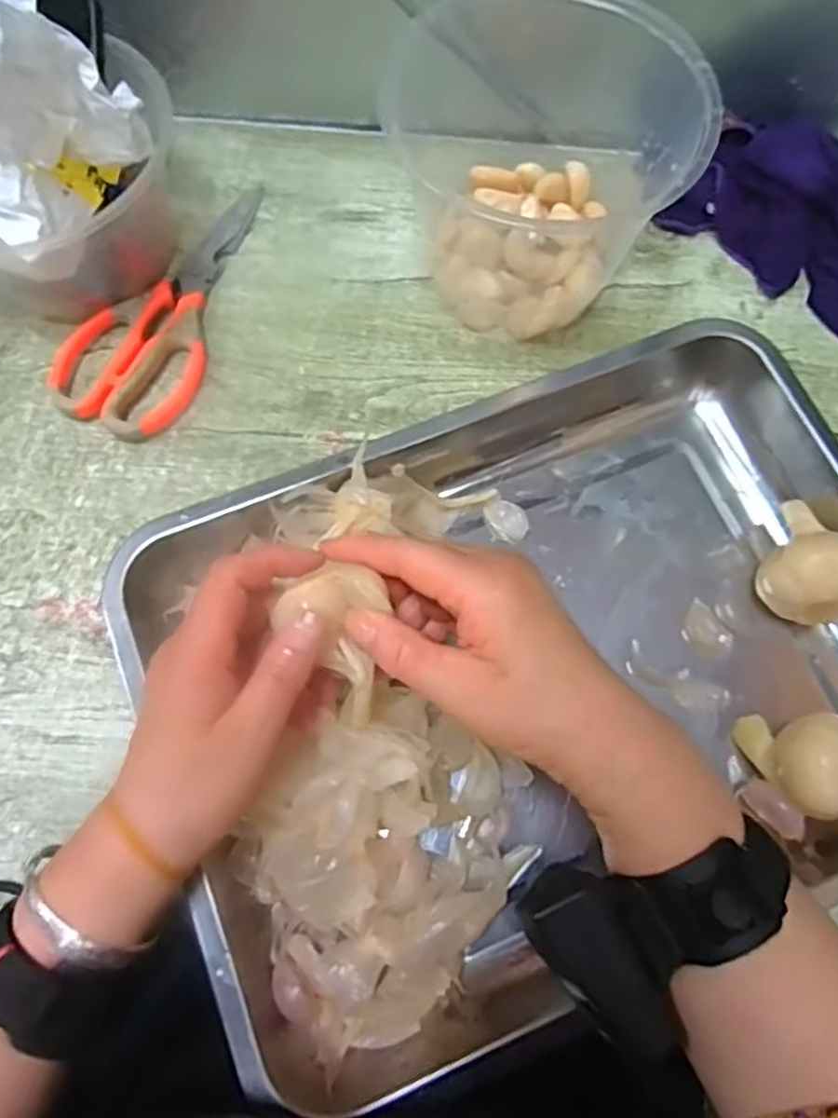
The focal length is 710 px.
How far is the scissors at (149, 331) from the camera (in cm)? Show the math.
Edge pixels: (46, 380), (259, 207)
Physical size across the line of sight ≈ 17.9 cm
Apparent size = √((259 - 46)² + (380 - 207)²) = 274 px
Distance = focal length × physical size / apparent size = 710 × 17.9 / 274 = 46.4 cm
